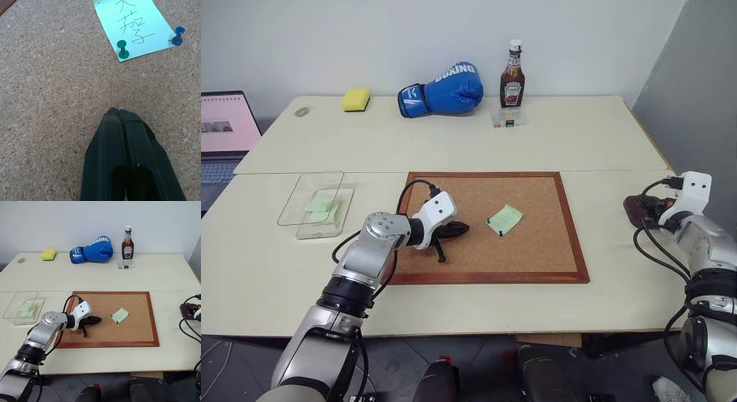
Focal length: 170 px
**Question:** How far is the green pushpin at (123, 49) away from the blue pushpin at (177, 36) (inches)?
**Answer:** 1.6

**Question:** Tell me how far into the scene the green pushpin at (123, 49) sits, measured from the camera. I need it in inches.
**Answer:** 4.7

**Question:** Estimate the camera's range to the blue pushpin at (177, 36). I need it in inches.
**Answer:** 4.7

**Question:** Which of the two, the spot at pixel (163, 137) or the spot at pixel (64, 52), is further from the camera?
**Answer:** spot at pixel (64, 52)

